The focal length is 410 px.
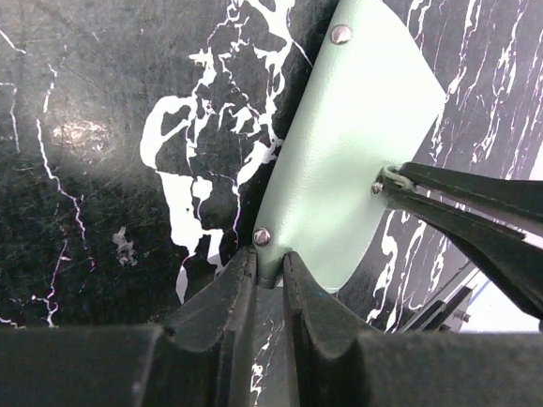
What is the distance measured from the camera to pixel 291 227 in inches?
5.54

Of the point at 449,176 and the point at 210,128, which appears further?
the point at 449,176

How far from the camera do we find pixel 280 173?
138 millimetres

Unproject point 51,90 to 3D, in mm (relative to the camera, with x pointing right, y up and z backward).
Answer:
(-47, 24, -87)

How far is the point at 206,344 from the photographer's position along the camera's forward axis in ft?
0.21

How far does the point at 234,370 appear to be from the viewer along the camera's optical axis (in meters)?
0.08

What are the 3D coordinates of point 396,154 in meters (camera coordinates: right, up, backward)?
(0.052, 0.021, -0.170)

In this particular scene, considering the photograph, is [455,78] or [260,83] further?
[455,78]

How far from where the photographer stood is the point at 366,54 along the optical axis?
13.8cm

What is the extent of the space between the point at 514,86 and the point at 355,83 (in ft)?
0.89

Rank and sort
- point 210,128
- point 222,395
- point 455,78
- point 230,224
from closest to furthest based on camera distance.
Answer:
point 222,395, point 210,128, point 230,224, point 455,78

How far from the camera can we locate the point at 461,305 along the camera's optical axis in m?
0.46

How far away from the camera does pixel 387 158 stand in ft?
0.55

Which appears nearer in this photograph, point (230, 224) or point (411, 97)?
point (230, 224)

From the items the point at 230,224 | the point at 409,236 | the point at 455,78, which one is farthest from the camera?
the point at 409,236

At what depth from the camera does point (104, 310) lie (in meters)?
0.12

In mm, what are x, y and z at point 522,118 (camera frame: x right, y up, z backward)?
(246, 83, -393)

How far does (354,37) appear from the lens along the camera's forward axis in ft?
0.44

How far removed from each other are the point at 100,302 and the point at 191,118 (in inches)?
2.28

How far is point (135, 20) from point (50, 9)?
0.061 feet

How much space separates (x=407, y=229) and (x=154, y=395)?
252 mm

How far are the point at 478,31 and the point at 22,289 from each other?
0.26 metres
